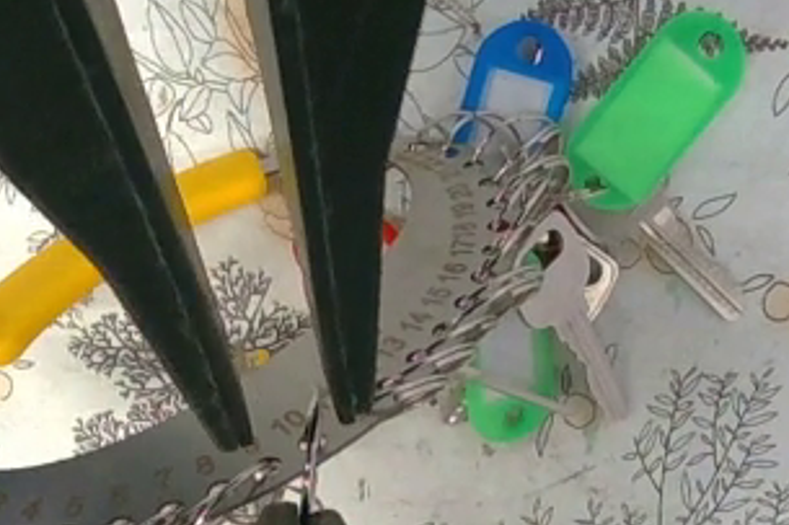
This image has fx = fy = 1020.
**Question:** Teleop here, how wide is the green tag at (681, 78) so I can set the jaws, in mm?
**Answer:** 21 mm

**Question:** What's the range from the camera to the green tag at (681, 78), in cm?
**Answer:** 21.6 cm

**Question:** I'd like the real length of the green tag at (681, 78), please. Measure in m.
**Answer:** 0.046 m

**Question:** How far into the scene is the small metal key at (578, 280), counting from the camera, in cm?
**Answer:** 23.2 cm

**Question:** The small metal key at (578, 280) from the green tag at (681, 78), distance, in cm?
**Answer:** 4.8 cm

